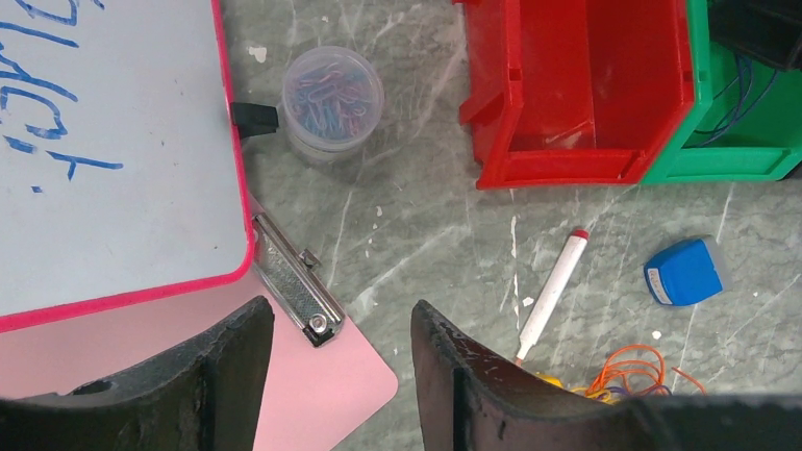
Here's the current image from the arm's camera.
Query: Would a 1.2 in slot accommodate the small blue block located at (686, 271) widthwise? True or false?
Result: false
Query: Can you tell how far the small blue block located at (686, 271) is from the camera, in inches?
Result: About 13.0 in.
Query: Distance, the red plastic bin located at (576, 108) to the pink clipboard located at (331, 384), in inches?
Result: roughly 10.8 in
